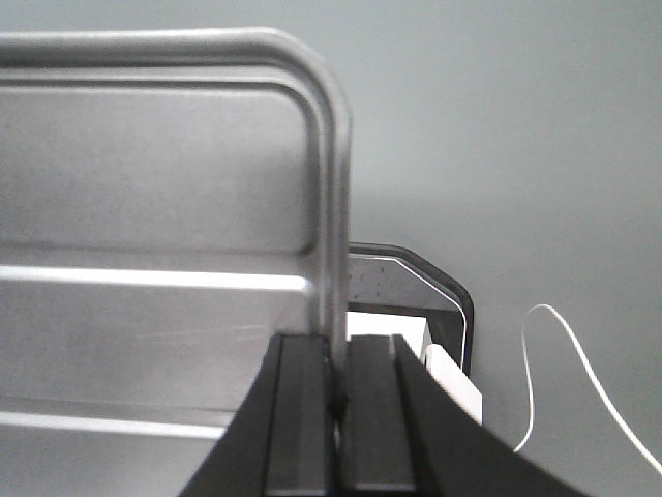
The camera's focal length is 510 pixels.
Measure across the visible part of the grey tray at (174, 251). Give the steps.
Physical span ≈ 10.8 cm
Edge pixels: (174, 31), (174, 436)
Apparent span = 436 - 31 = 405 px
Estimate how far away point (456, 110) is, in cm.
89.4
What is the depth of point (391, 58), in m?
0.90
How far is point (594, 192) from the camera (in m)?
0.89
